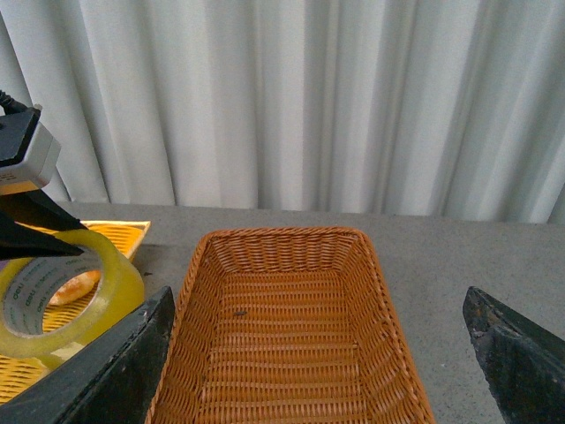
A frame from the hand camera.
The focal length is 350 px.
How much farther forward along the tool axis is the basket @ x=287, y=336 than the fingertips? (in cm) 21.3 centimeters
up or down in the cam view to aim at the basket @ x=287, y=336 down
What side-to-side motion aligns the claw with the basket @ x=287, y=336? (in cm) left 0.4 centimeters
